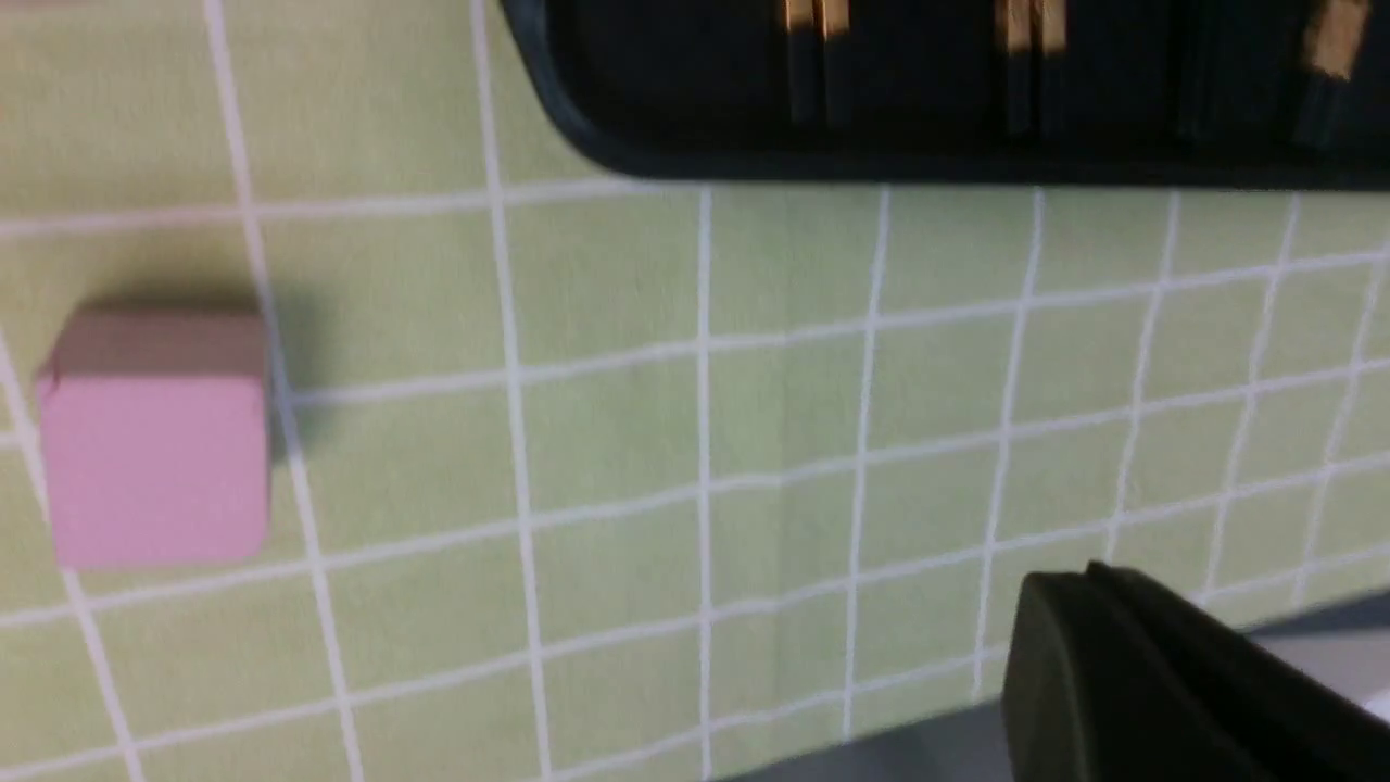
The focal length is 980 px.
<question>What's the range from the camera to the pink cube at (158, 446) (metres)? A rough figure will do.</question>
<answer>0.18 m.</answer>
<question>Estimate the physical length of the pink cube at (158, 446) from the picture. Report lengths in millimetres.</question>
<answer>53 mm.</answer>
